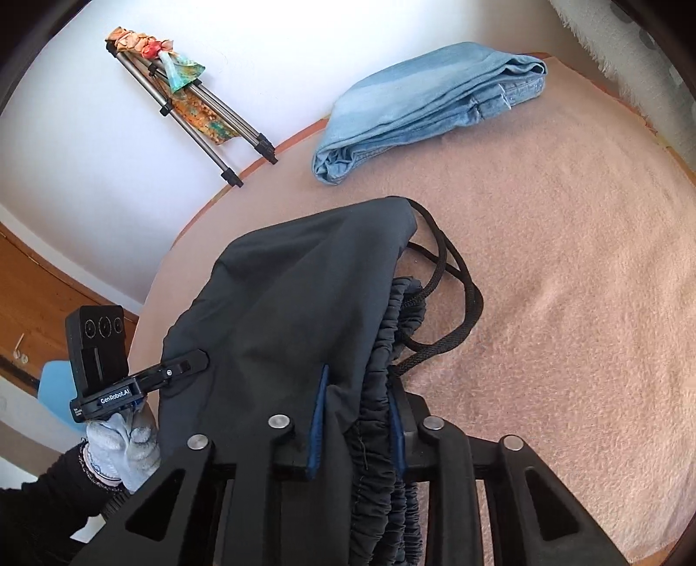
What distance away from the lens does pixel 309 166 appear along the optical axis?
33.4 cm

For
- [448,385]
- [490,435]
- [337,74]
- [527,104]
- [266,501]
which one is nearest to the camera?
[266,501]

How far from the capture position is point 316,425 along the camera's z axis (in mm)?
79

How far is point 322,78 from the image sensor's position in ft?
1.181

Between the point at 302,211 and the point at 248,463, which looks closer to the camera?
the point at 248,463

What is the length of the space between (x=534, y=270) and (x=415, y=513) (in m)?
0.135

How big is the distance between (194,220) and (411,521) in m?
0.842

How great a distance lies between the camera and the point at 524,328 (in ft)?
0.364

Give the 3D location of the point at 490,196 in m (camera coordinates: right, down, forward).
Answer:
(0.097, -0.072, 0.155)

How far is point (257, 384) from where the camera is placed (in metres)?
0.151

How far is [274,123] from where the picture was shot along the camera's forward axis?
45.5 centimetres

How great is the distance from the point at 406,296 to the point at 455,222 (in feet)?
0.225

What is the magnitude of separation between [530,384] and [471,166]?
6.49 inches

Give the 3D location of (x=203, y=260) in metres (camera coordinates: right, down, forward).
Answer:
(-0.258, -0.071, 0.415)

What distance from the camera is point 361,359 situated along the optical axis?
110 millimetres

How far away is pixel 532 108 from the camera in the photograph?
165 millimetres

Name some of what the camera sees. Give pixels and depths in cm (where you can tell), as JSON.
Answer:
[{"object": "stretchy waistband", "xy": [391, 348]}, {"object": "folded blue jeans", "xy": [418, 109], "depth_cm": 18.7}]

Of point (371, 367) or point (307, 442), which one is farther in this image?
point (371, 367)
